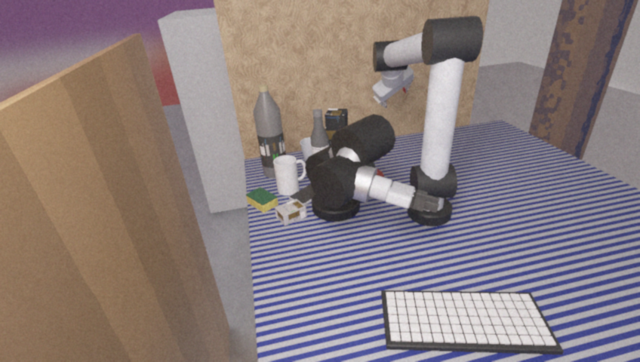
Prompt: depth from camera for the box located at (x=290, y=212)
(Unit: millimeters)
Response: 969mm

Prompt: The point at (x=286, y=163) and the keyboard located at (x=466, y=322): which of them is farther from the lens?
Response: the point at (x=286, y=163)

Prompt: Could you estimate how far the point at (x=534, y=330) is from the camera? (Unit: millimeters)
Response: 631mm

